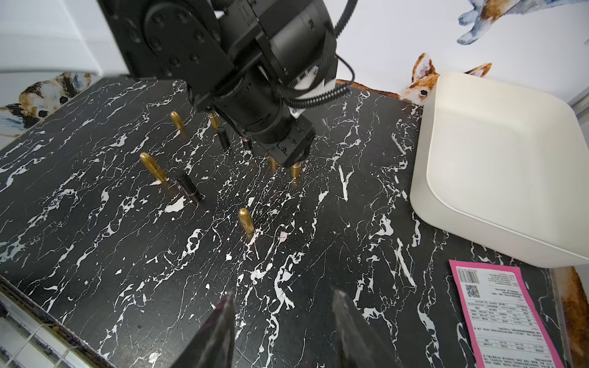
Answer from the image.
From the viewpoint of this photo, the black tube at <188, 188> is 36.7 centimeters away.
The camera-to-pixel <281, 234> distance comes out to 37.3 centimeters.
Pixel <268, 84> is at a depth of 20.0 centimeters.
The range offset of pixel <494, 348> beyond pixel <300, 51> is 11.7 centimeters.
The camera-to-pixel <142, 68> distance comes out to 13.2 centimeters.
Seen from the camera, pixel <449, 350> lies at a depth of 28.8 centimeters.
